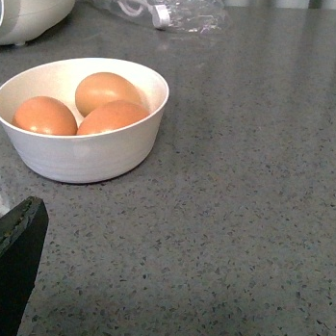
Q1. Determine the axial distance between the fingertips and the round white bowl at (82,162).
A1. 4 in

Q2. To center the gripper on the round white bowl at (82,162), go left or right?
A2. left

